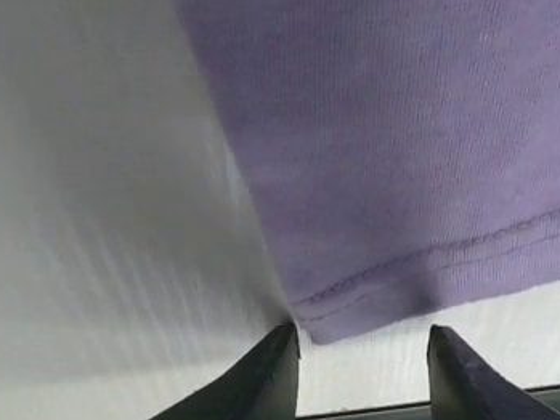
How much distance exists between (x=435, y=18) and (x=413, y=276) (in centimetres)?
6.0

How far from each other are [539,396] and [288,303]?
0.319 feet

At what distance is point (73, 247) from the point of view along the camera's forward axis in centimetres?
12.3

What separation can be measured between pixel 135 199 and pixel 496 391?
69mm

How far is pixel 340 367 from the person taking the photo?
0.528 ft

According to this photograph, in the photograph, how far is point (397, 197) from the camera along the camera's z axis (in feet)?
0.39

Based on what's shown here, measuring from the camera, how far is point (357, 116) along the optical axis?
0.10m

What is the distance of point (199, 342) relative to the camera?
5.79 inches

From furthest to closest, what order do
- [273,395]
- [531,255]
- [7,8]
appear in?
[531,255]
[273,395]
[7,8]

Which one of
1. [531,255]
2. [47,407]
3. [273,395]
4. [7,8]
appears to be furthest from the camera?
[47,407]

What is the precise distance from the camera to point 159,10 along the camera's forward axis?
91 mm

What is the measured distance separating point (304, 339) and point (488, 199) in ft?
0.19

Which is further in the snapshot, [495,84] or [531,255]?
[531,255]

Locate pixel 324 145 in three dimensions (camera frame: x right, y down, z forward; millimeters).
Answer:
(8, -11, 108)

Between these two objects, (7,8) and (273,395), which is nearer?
(7,8)

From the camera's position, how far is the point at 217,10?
0.09 meters

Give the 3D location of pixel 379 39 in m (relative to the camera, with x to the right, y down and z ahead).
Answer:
(0.015, -0.025, 0.095)

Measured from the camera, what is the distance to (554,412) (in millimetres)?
83

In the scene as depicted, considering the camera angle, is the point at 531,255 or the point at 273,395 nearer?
the point at 273,395

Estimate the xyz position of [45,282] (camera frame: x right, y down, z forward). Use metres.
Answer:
(-0.045, 0.014, 0.129)

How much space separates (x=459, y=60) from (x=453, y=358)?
0.05 meters

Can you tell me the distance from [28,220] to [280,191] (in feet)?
0.14

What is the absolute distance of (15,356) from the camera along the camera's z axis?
146 mm
